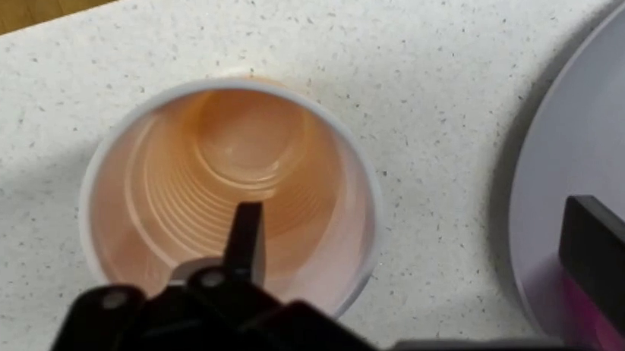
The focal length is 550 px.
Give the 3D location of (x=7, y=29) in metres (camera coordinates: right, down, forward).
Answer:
(-0.598, -0.288, 1.078)

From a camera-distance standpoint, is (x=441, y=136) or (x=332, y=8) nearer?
(x=332, y=8)

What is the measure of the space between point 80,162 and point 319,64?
132 millimetres

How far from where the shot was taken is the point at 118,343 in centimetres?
9.3

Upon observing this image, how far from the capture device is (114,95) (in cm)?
27.2

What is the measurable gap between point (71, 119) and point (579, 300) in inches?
11.19

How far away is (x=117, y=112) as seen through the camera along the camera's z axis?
27.5 cm

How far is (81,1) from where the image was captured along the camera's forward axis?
1070 mm

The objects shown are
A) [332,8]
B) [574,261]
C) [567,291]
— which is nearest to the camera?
[574,261]

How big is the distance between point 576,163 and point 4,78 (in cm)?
29.3

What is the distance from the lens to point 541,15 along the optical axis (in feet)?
0.893

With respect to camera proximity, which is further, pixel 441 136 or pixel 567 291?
pixel 567 291

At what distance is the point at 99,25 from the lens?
0.857 feet

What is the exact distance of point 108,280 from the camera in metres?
0.170

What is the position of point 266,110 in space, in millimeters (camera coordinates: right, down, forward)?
(-23, -32, 270)

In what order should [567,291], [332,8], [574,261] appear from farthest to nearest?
[567,291] → [332,8] → [574,261]

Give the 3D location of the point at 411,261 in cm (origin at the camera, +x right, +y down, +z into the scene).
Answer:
(5.5, 4.8, 31.1)

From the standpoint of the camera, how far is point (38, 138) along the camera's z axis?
27.7 centimetres

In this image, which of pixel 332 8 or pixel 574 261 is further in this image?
pixel 332 8

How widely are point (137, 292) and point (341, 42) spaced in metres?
0.190

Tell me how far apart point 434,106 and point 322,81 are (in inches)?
2.34

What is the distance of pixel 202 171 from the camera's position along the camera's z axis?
0.269 metres

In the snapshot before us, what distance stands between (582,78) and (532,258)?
0.099 meters
